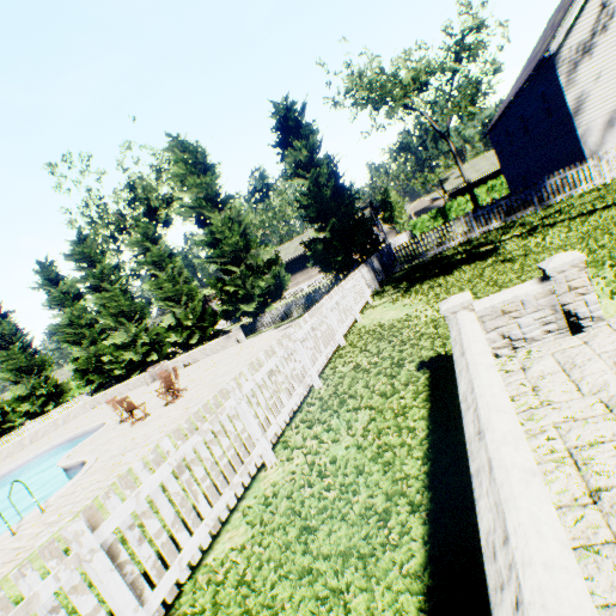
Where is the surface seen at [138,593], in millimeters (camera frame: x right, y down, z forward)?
(-1487, 2505, 3181)

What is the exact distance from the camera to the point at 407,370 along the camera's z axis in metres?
6.56

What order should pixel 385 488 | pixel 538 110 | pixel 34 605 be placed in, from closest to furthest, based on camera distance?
pixel 34 605 < pixel 385 488 < pixel 538 110

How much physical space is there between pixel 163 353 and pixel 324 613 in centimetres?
2927

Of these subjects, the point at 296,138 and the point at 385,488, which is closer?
the point at 385,488

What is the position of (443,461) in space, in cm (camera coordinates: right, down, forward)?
(134, 152, 367)

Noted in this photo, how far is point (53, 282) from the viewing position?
1228 inches

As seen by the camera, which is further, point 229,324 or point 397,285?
point 229,324

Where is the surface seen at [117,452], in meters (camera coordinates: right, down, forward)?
(-5.51, 4.22, 10.85)

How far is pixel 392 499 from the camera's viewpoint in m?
3.53

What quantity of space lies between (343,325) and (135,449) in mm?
6704

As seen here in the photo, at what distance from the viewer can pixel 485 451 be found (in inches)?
89.6

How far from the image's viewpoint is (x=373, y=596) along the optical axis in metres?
2.66

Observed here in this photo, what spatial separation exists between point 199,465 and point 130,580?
4.35 feet

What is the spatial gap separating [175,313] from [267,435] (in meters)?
23.8

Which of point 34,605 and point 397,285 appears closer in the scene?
point 34,605

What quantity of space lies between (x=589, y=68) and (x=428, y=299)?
14.5 m

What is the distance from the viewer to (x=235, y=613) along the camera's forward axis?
10.1ft

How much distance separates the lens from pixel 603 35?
1663 cm

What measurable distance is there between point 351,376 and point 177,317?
22.4 m

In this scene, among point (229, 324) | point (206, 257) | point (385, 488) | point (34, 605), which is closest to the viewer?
point (34, 605)

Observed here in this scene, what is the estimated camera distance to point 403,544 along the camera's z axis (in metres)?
2.94

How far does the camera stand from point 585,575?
6.92 feet
